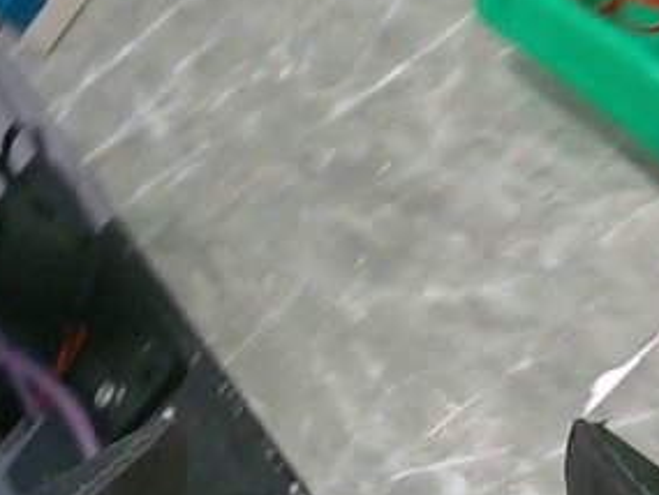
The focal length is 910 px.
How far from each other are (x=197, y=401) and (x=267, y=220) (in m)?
0.091

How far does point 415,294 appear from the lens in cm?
37.5

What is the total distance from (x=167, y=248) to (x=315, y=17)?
0.140m

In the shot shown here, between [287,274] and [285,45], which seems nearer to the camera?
[287,274]

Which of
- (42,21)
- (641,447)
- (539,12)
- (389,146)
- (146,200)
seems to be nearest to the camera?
(641,447)

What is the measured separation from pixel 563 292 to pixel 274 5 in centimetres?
24.6

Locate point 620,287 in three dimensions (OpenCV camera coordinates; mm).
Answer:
(106, 15, 324)

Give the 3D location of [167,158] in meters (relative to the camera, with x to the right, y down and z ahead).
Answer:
(-0.086, -0.047, 0.501)

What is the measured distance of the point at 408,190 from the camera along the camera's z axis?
0.398 m

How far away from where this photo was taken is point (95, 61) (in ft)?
1.895

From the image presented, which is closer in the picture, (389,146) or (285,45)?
(389,146)

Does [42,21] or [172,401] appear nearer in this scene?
[172,401]

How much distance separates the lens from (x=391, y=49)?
1.432 ft

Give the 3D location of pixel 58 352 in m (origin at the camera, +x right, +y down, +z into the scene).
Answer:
(-0.136, 0.054, 0.470)

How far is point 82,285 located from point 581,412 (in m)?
0.266

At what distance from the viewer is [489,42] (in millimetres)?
404

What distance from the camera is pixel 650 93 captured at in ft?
0.984

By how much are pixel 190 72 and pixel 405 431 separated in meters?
0.258

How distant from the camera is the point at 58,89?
1.932ft

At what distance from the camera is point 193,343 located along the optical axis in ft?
1.427

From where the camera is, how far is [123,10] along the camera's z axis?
1.900ft

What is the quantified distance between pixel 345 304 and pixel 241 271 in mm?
66

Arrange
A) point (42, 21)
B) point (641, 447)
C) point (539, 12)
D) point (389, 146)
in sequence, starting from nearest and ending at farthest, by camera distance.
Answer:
point (641, 447), point (539, 12), point (389, 146), point (42, 21)
